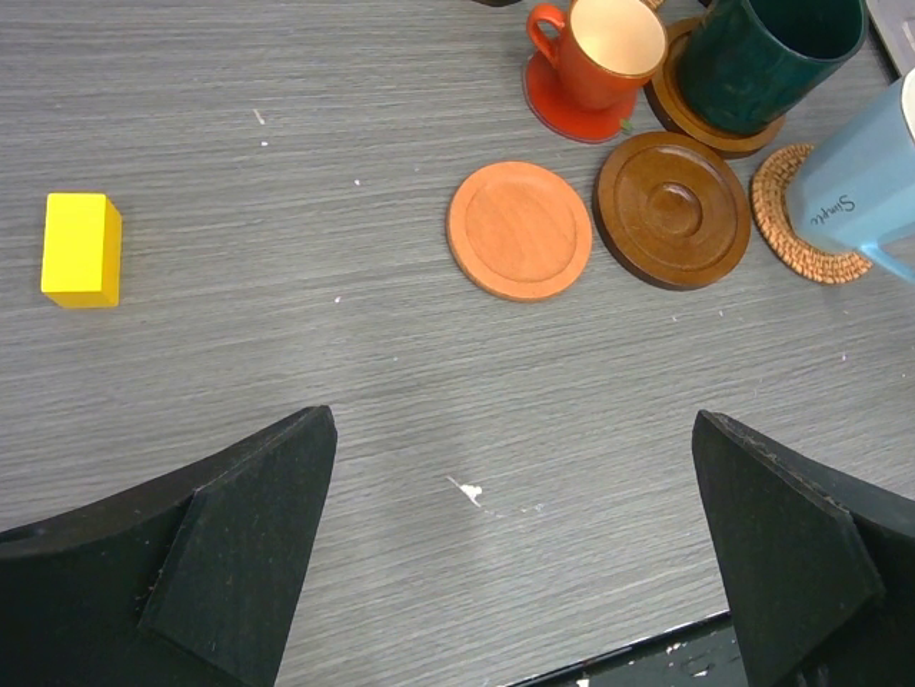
If the gripper moves 16 centimeters in the direction it points, is it still short of the small orange-red cup at (x=605, y=53), or not?
a: Yes b: No
a: Yes
Which one's nearer to the gripper jaws — the small yellow block at (x=79, y=282) or the dark green cup at (x=769, y=46)?
a: the small yellow block b: the dark green cup
a: the small yellow block
The small orange-red cup at (x=605, y=53), relative to the gripper: left side or right side?
a: left b: right
b: right
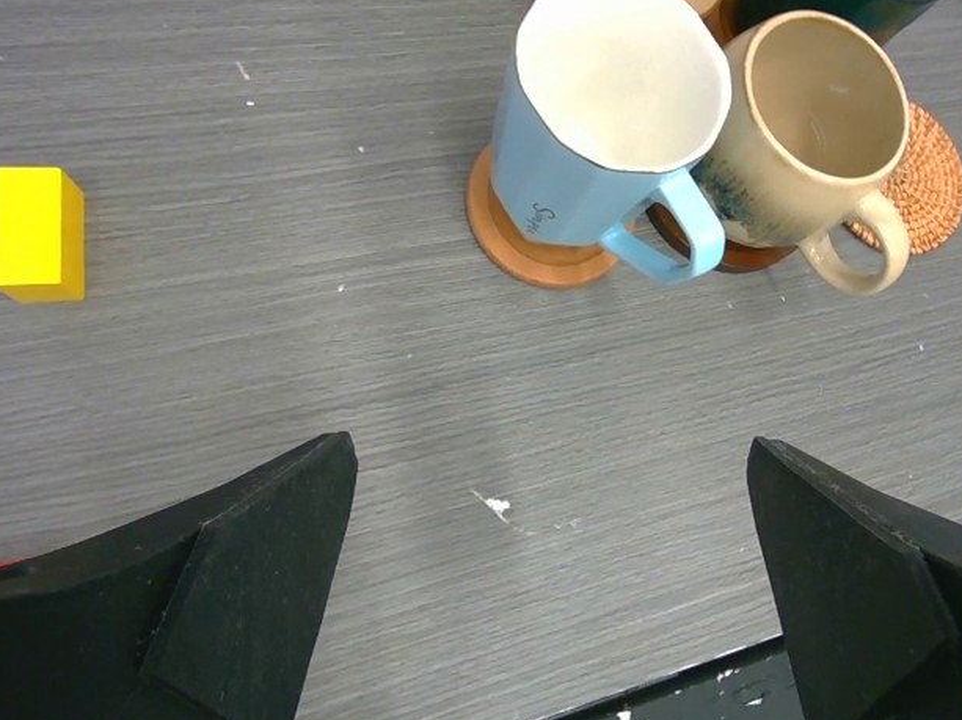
If the gripper moves 5.9 centimeters in the direction it points, is it still short of the white-blue cup at (x=614, y=102), or not?
a: Yes b: No
a: Yes
The small yellow block at (x=36, y=201), relative to the gripper: left side or right side?
a: left b: right
a: left
